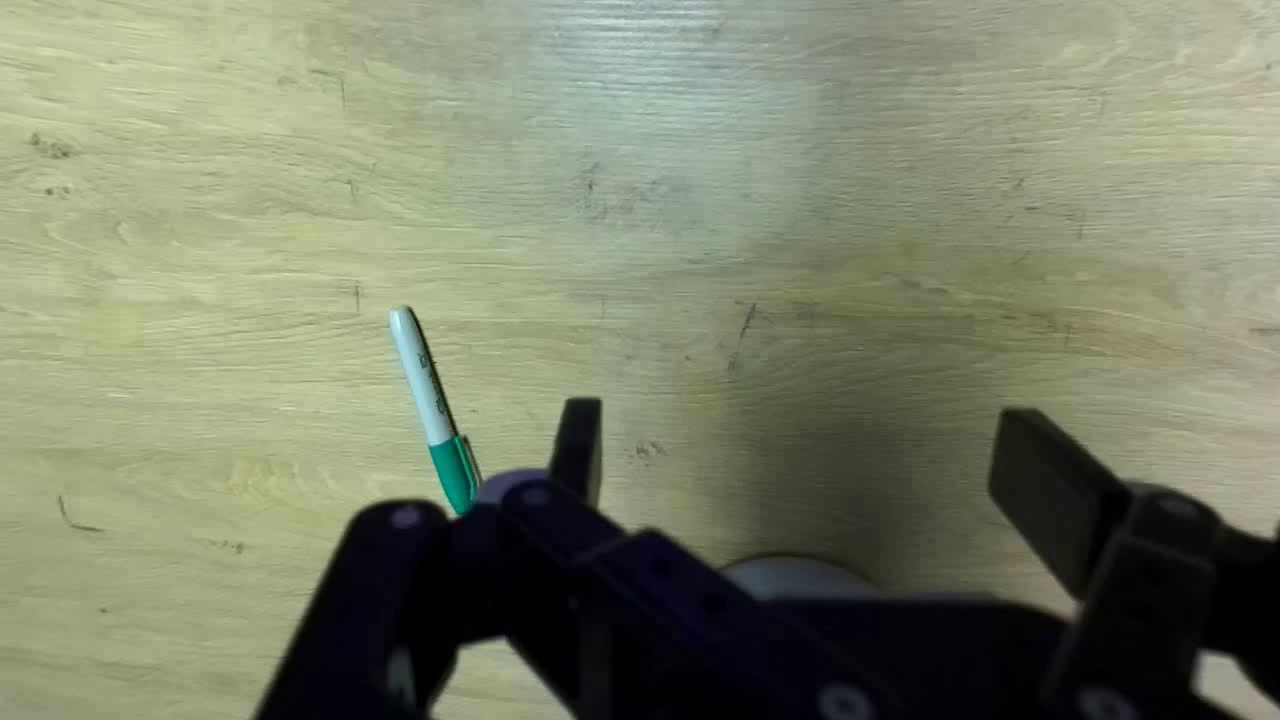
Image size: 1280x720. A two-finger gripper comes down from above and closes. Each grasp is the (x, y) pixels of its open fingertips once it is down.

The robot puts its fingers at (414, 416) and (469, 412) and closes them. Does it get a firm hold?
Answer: Yes

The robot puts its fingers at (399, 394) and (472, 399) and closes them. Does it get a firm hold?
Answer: Yes

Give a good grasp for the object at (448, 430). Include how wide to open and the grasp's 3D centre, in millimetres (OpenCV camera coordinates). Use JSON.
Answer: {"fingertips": [[413, 412], [463, 401]], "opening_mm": 36, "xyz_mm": [-133, 28, 471]}

